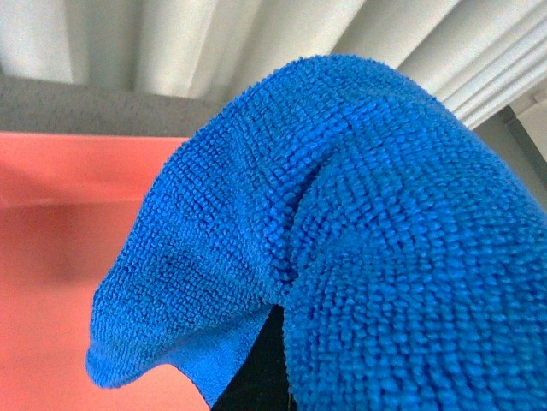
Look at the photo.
The straight-line distance between the towel @ 359,223 and the bin @ 78,223 is 33.6 centimeters.
From the camera's viewpoint, the closer of the bin @ 78,223 and the point at 440,169 is the point at 440,169.
Looking through the camera, the towel @ 359,223 is about 6.3 centimeters away.
The point at 122,251 appears at a camera distance of 10.2 centimeters.
The point at 247,185 lies at roughly 7.5 centimeters from the camera.
Looking at the point at 1,237 and the point at 387,161, what sits nearer the lens is the point at 387,161.
